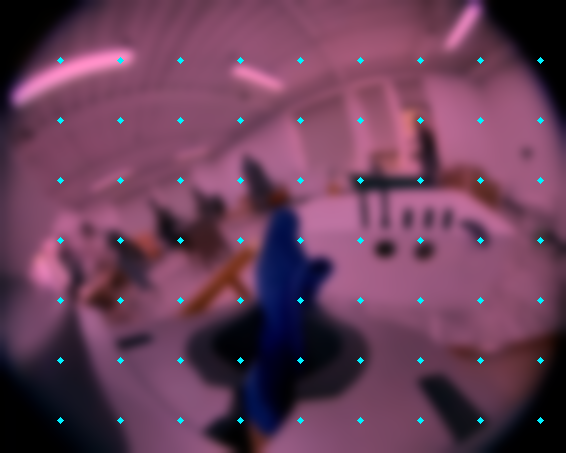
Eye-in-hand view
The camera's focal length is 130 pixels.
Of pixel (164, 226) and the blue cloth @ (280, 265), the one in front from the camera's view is the blue cloth @ (280, 265).
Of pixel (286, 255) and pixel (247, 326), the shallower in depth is pixel (247, 326).
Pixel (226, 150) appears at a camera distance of 423.4 centimeters.
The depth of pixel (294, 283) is 9.0 centimeters.
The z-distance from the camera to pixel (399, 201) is 71.8 centimeters.
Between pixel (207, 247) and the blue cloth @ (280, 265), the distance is 188.5 centimeters.
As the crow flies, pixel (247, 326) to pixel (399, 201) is 108.4 centimeters.
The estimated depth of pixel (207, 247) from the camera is 169.5 centimeters.
